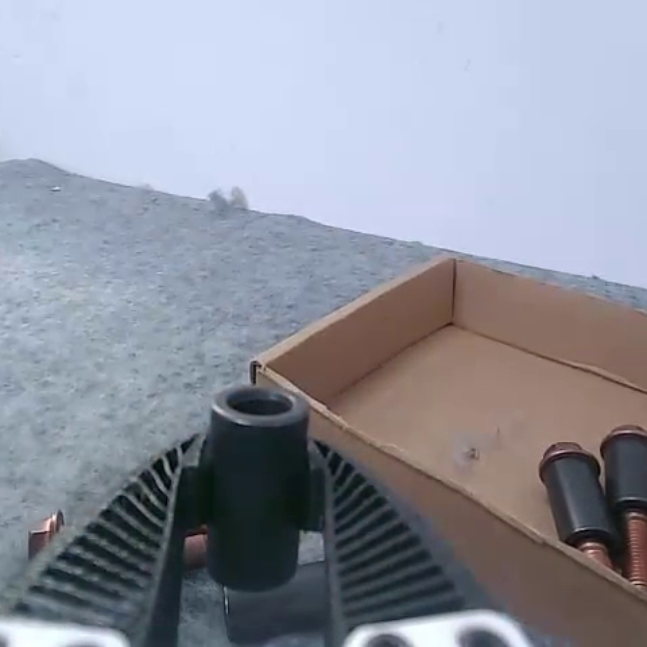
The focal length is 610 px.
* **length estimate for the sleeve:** 3.8 cm
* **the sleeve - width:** 2.0 cm
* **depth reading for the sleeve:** 11.0 cm
